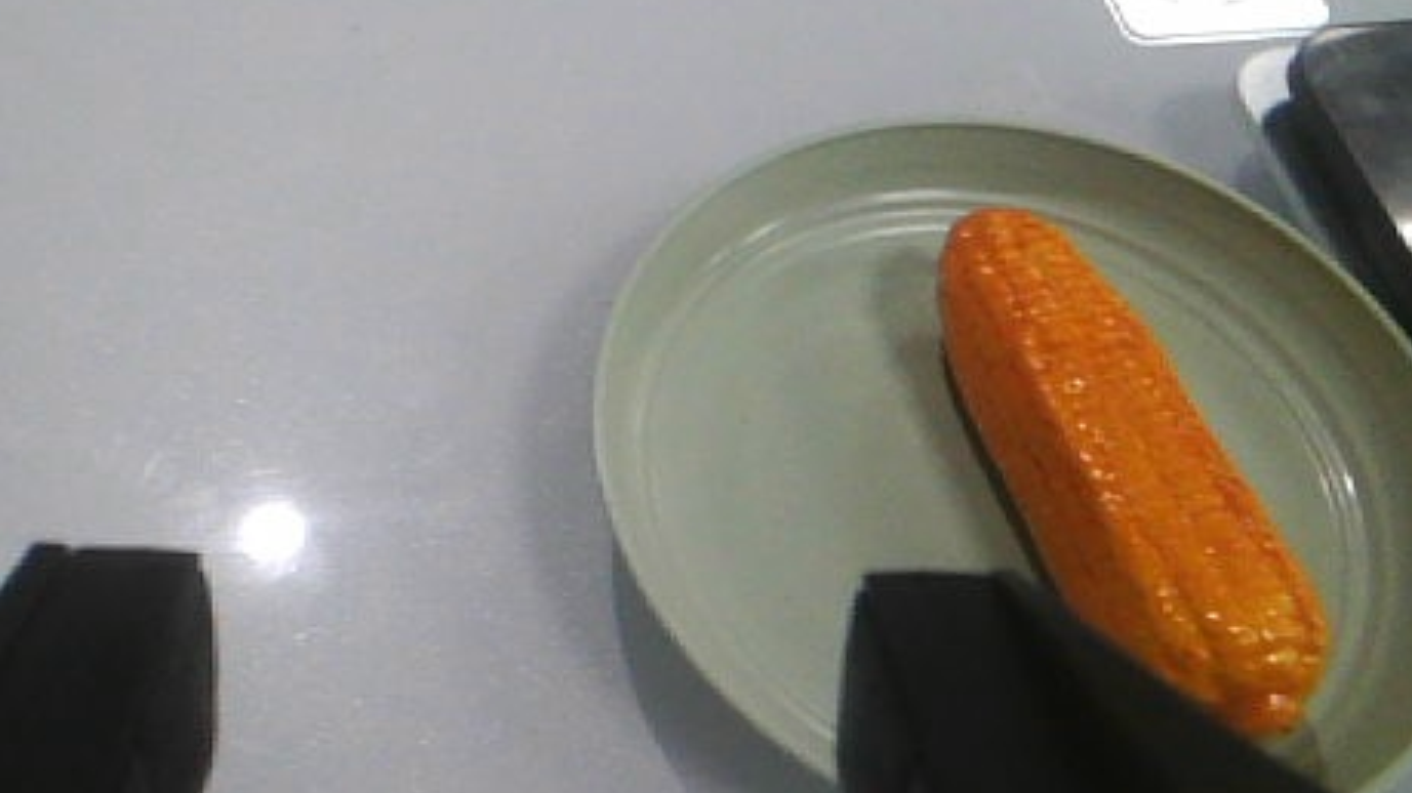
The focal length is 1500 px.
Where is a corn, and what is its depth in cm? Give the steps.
Location: (1158, 542)
Edges: (955, 225), (1279, 734)
Size in the image = √((1279 − 955)² + (734 − 225)²) = 603 px
Actual size ≈ 13.1 cm
Depth = focal length × actual size ÷ size in the image = 1500 × 13.1 ÷ 603 = 32.6 cm
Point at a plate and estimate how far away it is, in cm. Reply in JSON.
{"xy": [779, 444], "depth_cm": 36.2}
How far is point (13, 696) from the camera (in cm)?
9.3
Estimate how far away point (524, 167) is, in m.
0.42
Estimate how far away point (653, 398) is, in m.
0.36
